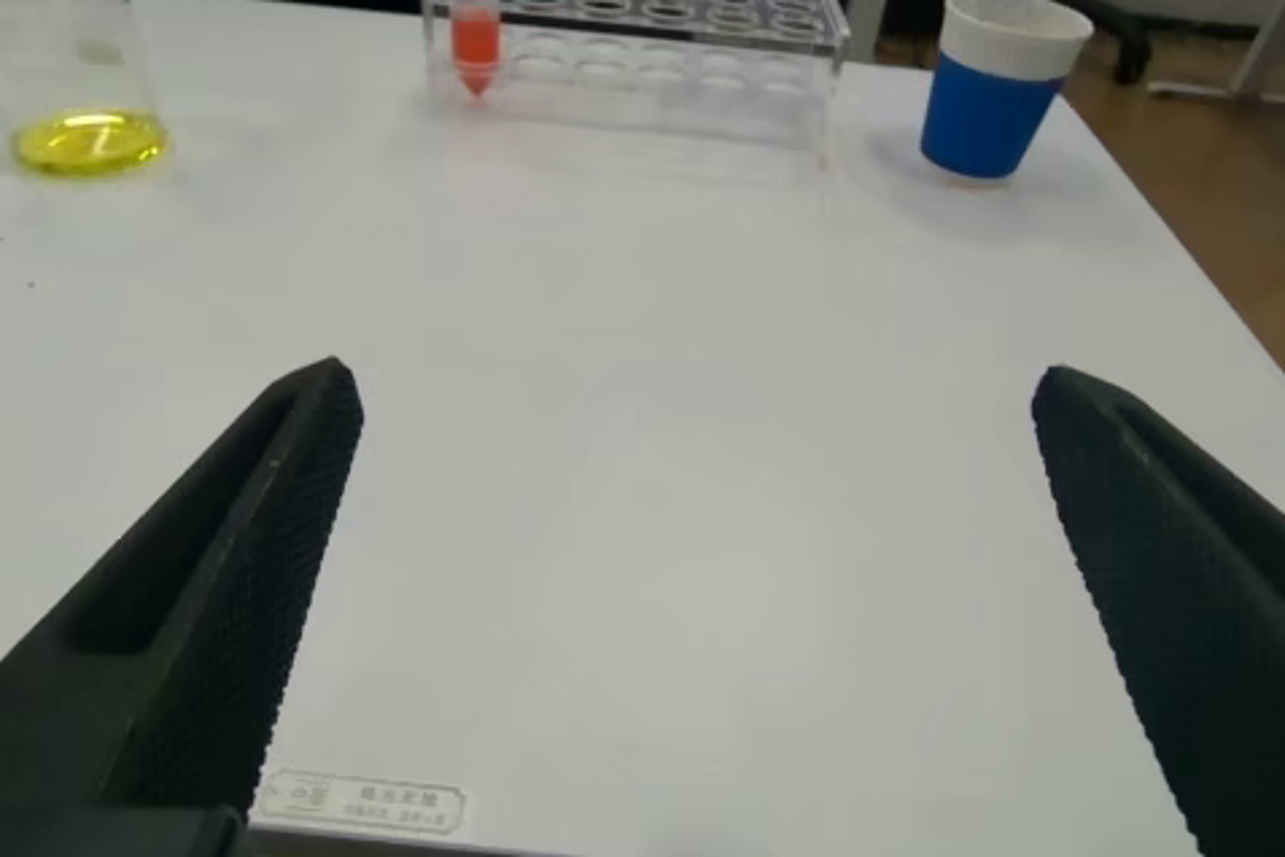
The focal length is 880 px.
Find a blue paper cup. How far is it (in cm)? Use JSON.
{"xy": [1011, 39], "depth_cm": 44.7}
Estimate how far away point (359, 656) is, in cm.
25.5
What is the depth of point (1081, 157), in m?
0.556
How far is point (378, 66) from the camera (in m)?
0.569
